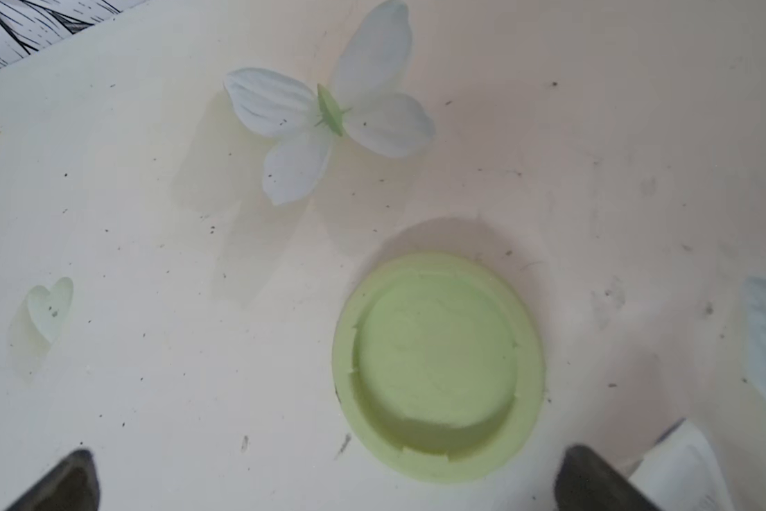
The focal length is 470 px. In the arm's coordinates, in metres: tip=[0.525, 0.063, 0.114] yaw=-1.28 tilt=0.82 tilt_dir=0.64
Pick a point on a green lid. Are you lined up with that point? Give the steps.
Green lid: at (438, 352)
Going straight down, the gripper lands at: (414, 413)
Offset right in the picture ≈ 0.009 m
Offset up in the picture ≈ 0.021 m
Picture right, in the arm's axes = (cos(yaw), sin(yaw)) = (cos(-1.28), sin(-1.28)) = (0.287, -0.958)
Picture up, in the arm's axes = (-sin(yaw), cos(yaw)) = (0.958, 0.287)
Move = offset right × picture right + offset up × picture up = 0.009 × (0.287, -0.958) + 0.021 × (0.958, 0.287) = (0.023, -0.003) m
Target = tip + move = (0.525, 0.063) + (0.023, -0.003) = (0.548, 0.060) m
Distance to move = √(0.023² + (-0.003)²) = 0.023 m
Lined up (within 0.02 m)? 0.023 ≥ 0.02, so no
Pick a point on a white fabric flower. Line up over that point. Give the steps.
White fabric flower: at (355, 107)
Going straight down, the gripper lands at: (414, 413)
Offset right in the picture ≈ -0.024 m
Offset up in the picture ≈ 0.129 m
Picture right, in the arm's axes = (cos(yaw), sin(yaw)) = (cos(-1.28), sin(-1.28)) = (0.287, -0.958)
Picture up, in the arm's axes = (-sin(yaw), cos(yaw)) = (0.958, 0.287)
Move = offset right × picture right + offset up × picture up = -0.024 × (0.287, -0.958) + 0.129 × (0.958, 0.287) = (0.117, 0.060) m
Target = tip + move = (0.525, 0.063) + (0.117, 0.060) = (0.642, 0.123) m
Distance to move = √(0.117² + 0.060²) = 0.131 m
Lined up to begin with (within 0.02 m)? 0.131 ≥ 0.02, so no
